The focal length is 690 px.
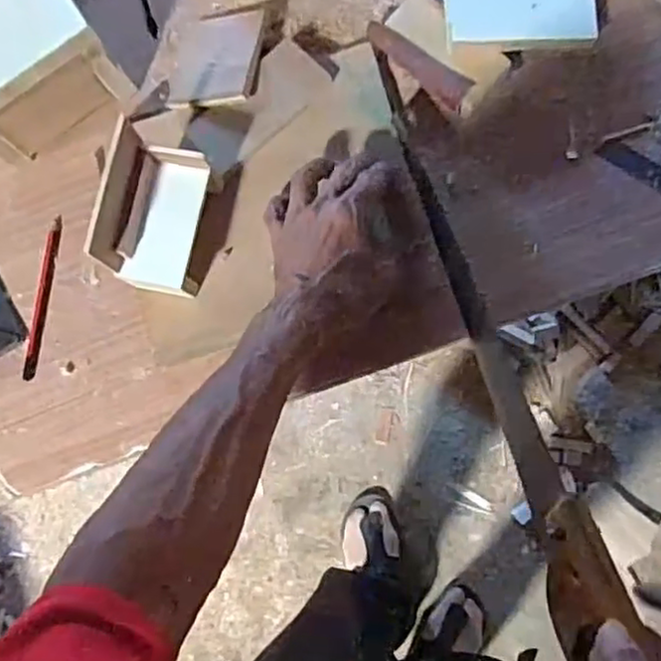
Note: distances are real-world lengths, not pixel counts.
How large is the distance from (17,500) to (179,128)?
33.6cm

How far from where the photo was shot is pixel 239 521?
377mm

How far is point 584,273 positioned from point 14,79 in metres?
0.450

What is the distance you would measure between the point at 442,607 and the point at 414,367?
0.431 m

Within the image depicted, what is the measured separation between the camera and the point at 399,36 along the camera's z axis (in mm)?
573

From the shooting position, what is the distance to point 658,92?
21.98 inches

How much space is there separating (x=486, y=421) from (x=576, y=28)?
0.839 meters

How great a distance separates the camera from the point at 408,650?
3.746ft

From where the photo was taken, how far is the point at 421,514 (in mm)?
1242

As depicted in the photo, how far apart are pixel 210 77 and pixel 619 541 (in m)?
1.052

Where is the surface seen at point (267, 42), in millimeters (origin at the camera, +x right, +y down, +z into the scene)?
(-52, -236, 590)

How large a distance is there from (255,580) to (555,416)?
0.632 metres

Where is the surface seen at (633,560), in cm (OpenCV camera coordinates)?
(53.0, 40.5, 119.4)

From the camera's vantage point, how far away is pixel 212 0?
2.043ft

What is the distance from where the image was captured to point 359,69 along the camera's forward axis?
574 millimetres

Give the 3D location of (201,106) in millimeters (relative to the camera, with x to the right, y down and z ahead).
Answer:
(-104, -178, 568)

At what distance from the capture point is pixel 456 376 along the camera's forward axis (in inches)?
50.75

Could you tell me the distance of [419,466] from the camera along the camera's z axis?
1.264 meters
